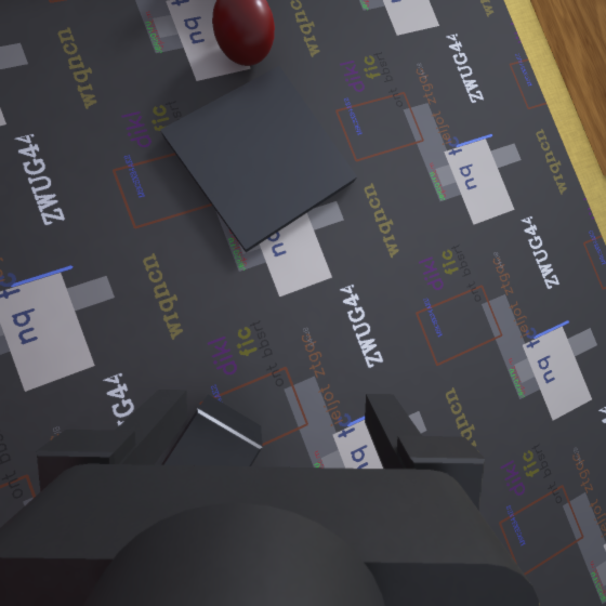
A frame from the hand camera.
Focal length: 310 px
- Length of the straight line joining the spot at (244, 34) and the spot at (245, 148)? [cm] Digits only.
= 7
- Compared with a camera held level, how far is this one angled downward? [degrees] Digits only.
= 80
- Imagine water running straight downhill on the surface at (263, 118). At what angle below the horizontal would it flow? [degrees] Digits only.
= 0
